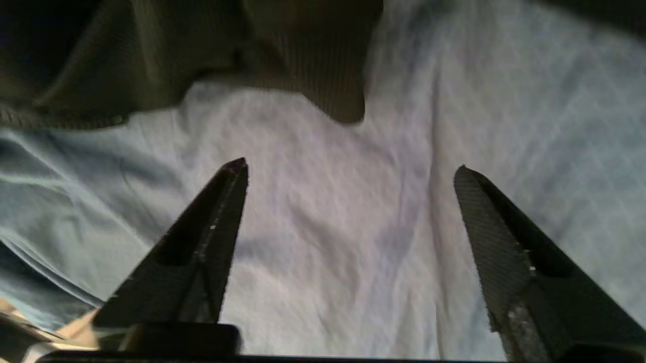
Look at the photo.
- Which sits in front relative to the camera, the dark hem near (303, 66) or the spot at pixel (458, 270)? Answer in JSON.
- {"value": "dark hem near (303, 66)"}
